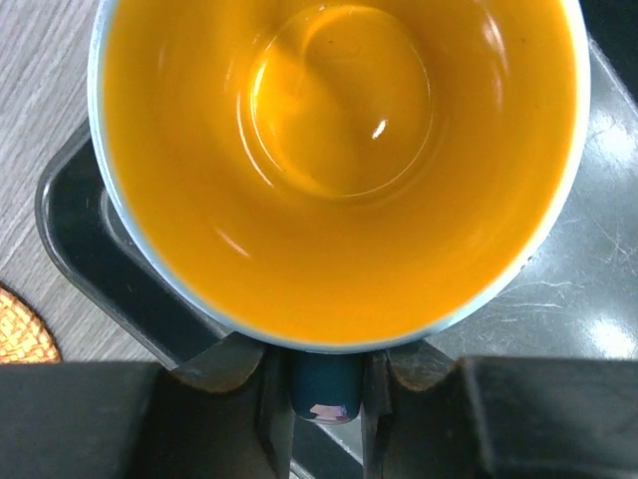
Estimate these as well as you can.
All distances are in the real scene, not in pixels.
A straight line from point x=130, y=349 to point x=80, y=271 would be 5.9 cm long.
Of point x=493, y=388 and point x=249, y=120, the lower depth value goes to point x=493, y=388.
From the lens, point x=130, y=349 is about 22.8 cm away.
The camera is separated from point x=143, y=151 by 8.9 cm.
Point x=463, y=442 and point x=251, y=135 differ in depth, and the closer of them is point x=463, y=442.
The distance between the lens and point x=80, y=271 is 18.9 cm.
